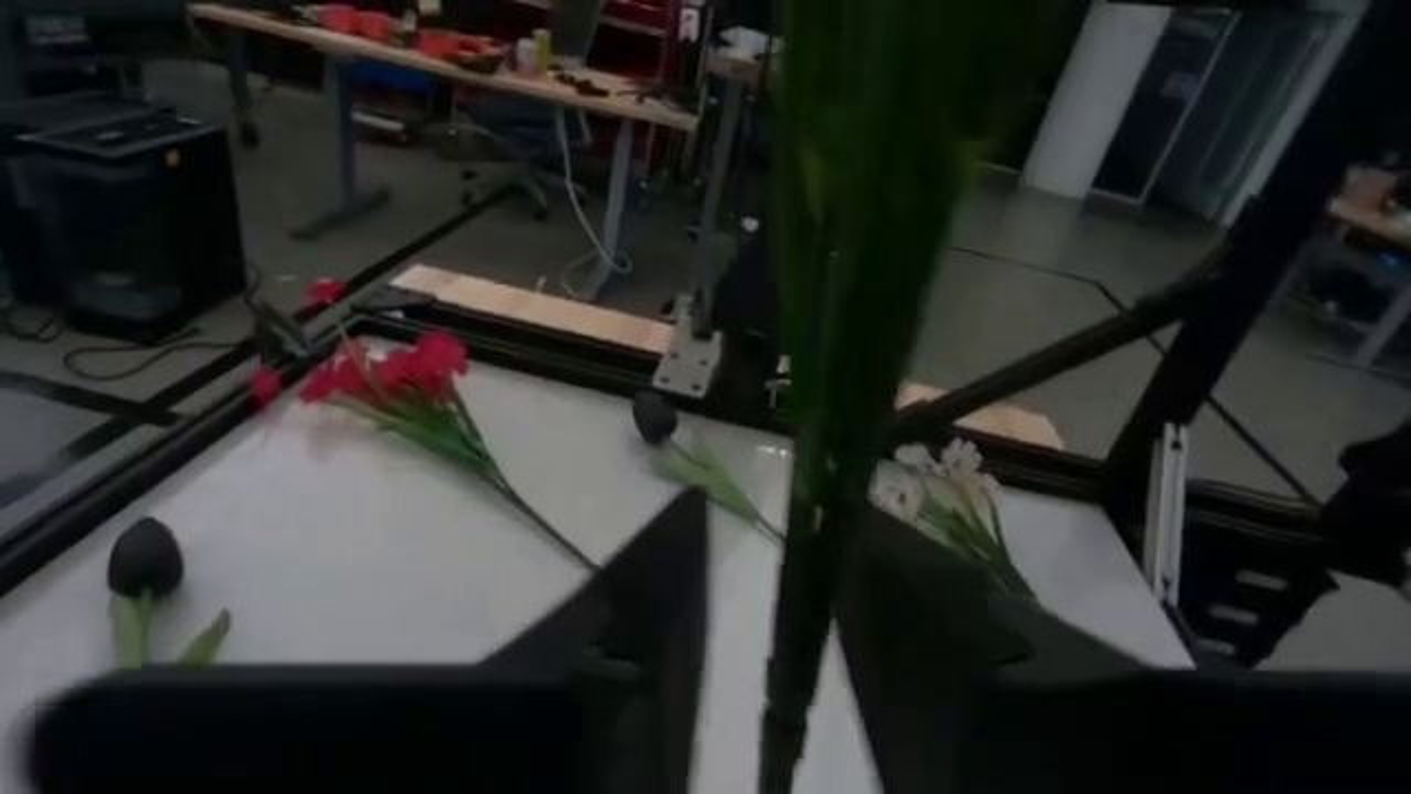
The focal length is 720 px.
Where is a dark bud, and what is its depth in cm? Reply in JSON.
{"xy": [144, 565], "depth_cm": 37.7}
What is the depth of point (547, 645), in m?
0.061
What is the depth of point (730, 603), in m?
0.476
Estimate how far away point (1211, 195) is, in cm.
526.6
